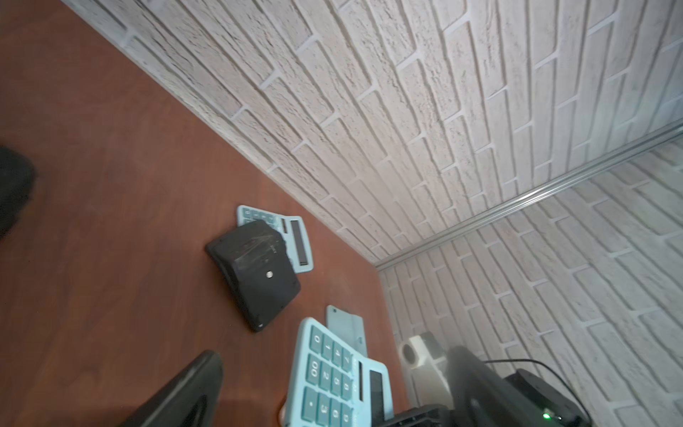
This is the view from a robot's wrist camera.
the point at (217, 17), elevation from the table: 0.141 m
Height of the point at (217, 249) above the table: 0.016 m
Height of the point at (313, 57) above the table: 0.229 m
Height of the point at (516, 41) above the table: 0.555 m
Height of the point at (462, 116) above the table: 0.436 m
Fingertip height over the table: 0.238 m
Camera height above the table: 0.295 m
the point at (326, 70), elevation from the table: 0.236 m
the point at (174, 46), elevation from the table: 0.054 m
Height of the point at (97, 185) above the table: 0.000 m
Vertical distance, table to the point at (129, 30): 0.021 m
